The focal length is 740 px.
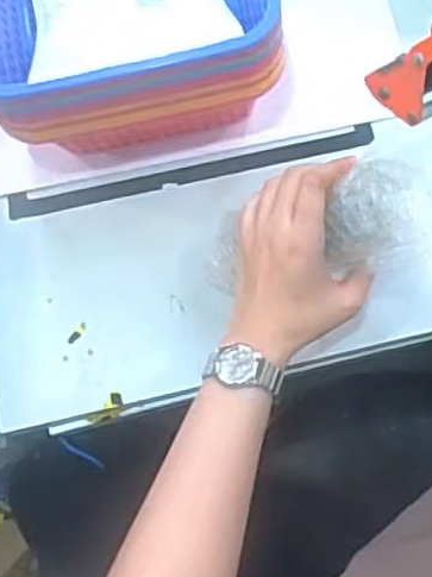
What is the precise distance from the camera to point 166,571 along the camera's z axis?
40.4cm

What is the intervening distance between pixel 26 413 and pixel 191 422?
0.18 metres

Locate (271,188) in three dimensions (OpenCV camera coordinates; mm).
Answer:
(38, -67, 497)

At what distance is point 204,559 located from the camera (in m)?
0.41

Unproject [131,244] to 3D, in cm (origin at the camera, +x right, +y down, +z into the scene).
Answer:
(-6.7, -3.6, 62.0)

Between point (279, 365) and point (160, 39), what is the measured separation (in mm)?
248

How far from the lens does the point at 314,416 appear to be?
647 millimetres

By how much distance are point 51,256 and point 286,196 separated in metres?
0.23

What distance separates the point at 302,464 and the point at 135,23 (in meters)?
0.39

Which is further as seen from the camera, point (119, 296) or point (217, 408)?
point (119, 296)

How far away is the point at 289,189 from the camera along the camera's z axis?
1.584 feet

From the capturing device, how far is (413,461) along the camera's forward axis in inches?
24.81

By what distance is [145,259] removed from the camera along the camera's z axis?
61.5cm

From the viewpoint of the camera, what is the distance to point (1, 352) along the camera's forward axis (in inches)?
23.91

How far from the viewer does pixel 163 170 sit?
2.111ft

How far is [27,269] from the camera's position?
2.057 ft

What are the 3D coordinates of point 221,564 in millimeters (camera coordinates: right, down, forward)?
(4, 157, 425)

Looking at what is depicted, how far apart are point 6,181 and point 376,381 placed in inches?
14.21

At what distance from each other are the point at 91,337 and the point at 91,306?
1.02 inches
